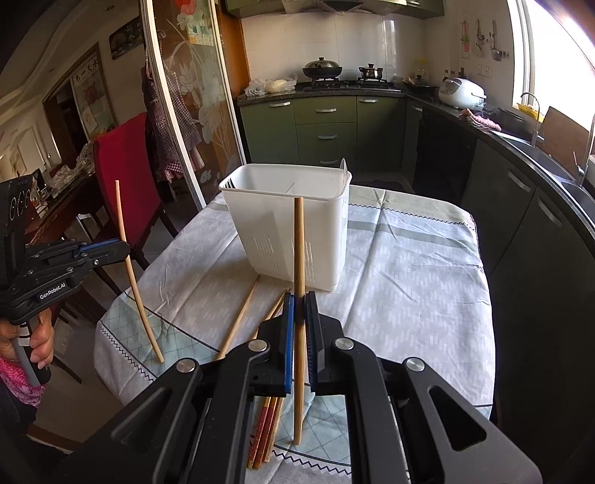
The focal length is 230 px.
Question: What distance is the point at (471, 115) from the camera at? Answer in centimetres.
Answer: 68.2 cm

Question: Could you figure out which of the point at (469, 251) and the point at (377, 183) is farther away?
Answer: The point at (377, 183)

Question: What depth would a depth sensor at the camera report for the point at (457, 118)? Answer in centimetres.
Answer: 76.7 cm

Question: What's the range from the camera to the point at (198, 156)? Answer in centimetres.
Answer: 99.5 cm

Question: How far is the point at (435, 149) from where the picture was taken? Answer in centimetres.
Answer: 109.3 cm

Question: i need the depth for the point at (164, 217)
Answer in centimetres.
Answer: 128.2 cm

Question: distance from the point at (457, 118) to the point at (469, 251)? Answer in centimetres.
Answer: 89.4 cm

